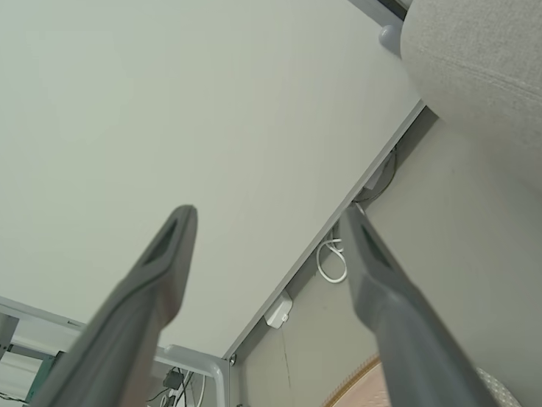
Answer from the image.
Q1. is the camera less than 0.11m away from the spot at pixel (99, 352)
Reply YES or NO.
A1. YES.

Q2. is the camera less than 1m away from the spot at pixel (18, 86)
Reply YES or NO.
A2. YES.

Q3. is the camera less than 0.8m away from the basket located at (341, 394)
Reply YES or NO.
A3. YES.

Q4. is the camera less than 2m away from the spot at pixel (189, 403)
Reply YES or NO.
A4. YES.

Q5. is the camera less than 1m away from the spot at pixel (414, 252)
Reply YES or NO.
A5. YES.

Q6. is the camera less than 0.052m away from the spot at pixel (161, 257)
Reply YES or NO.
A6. NO.

